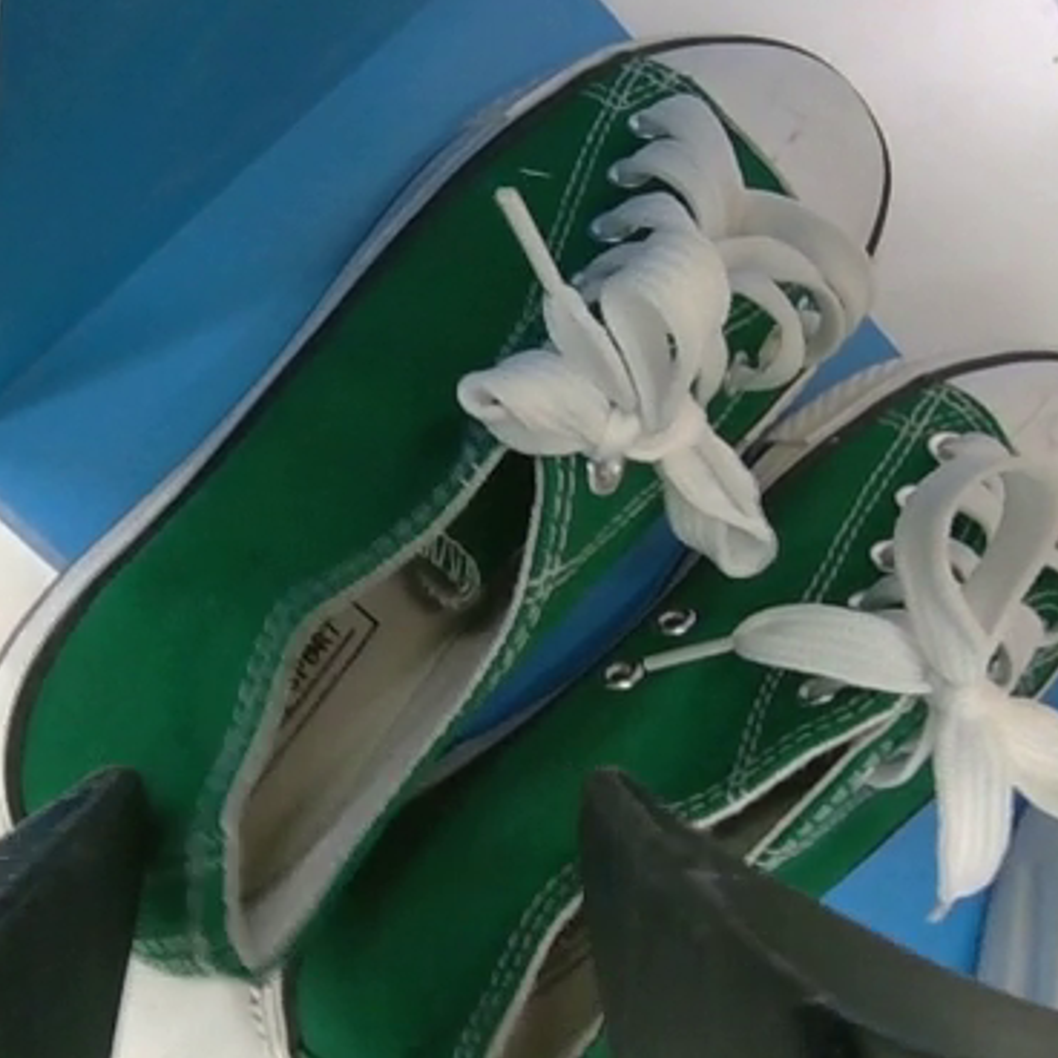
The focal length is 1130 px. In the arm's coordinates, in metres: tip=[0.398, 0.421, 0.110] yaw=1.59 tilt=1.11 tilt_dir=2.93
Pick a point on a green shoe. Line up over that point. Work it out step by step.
Green shoe: pixel (277, 639)
Going straight down, the gripper lands at: (314, 800)
Offset right in the image ≈ -0.008 m
Offset up in the image ≈ 0.022 m
Image right, in the arm's axes = (cos(yaw), sin(yaw)) = (cos(1.59), sin(1.59)) = (-0.019, 1.000)
Image up, in the arm's axes = (-sin(yaw), cos(yaw)) = (-1.000, -0.019)
Move = offset right * image right + offset up * image up = -0.008 * (-0.019, 1.000) + 0.022 * (-1.000, -0.019) = (-0.022, -0.008) m
Target = tip + move = (0.398, 0.421) + (-0.022, -0.008) = (0.376, 0.413) m
Length of the move = sqrt((-0.022)^2 + (-0.008)^2) = 0.023 m
Lined up before moving (within 0.02 m)? 0.023 >= 0.02, so no
